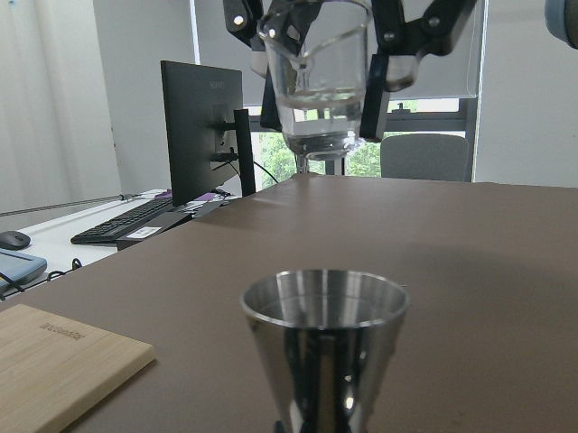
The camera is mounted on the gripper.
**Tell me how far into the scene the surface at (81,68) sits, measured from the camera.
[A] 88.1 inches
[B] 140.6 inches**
[A]

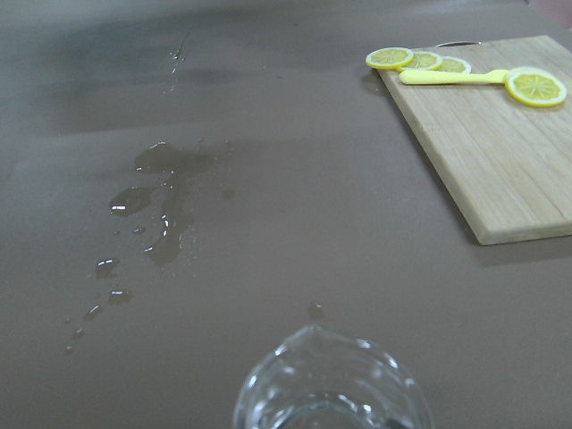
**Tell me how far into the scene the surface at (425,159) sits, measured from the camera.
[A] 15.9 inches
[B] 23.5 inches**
[A]

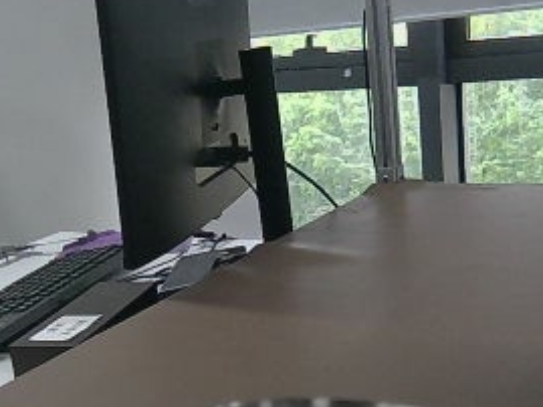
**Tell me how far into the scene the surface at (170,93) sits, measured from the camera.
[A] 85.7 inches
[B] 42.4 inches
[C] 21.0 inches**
[B]

